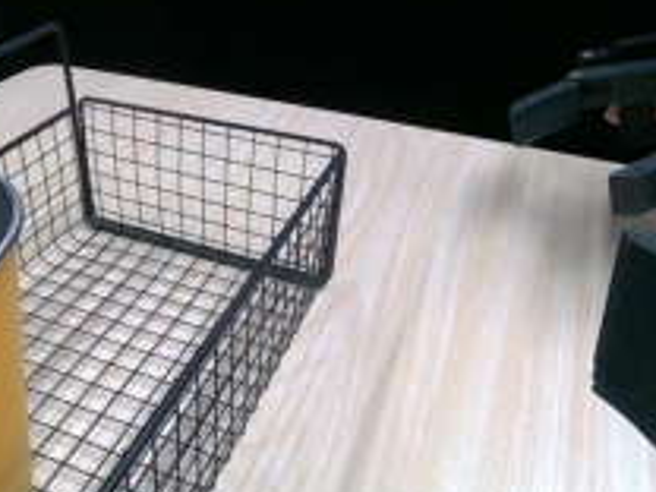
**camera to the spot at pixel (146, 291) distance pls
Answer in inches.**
13.2 inches

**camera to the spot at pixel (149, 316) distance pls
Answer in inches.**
12.6 inches

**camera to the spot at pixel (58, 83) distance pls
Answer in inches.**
22.1 inches

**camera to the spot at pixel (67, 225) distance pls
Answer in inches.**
14.3 inches

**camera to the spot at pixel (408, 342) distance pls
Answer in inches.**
12.9 inches

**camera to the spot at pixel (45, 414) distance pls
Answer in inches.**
10.4 inches

